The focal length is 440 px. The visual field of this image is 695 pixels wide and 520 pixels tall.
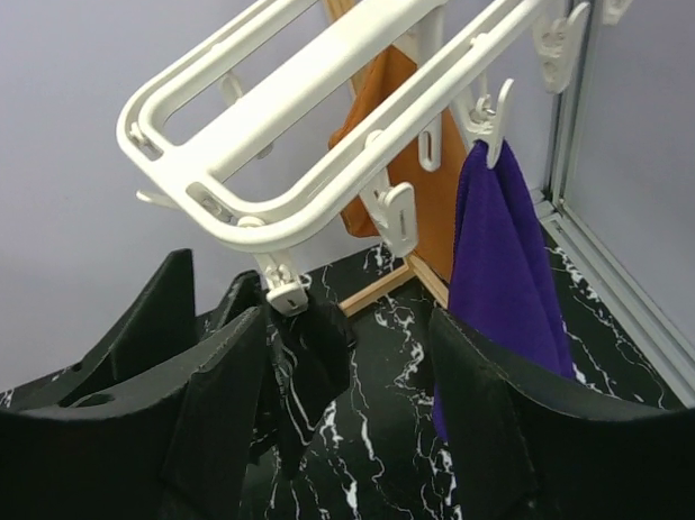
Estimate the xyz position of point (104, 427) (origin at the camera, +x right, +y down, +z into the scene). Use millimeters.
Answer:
(-30, 21, 54)

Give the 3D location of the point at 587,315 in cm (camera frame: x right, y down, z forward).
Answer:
(31.1, 7.1, 56.3)

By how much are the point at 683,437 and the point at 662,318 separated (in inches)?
24.99

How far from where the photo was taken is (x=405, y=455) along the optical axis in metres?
0.524

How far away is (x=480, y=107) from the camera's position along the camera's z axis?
0.684 ft

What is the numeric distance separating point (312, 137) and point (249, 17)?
1.106 ft

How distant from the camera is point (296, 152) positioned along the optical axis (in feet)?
1.819

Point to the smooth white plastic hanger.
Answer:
[314,124]

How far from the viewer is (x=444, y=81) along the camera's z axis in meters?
0.169

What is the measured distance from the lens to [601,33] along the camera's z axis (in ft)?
1.611

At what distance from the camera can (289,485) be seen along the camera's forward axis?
1.766ft

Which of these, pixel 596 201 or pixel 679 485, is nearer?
pixel 679 485

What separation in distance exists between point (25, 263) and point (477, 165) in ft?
1.944

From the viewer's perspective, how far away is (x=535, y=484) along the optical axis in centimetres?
6.4

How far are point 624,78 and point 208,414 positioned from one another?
572 mm

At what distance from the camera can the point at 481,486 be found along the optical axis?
3.56 inches

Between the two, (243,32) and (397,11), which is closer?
(397,11)

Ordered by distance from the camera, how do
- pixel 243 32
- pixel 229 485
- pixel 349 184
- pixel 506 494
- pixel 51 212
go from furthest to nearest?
1. pixel 51 212
2. pixel 243 32
3. pixel 349 184
4. pixel 229 485
5. pixel 506 494
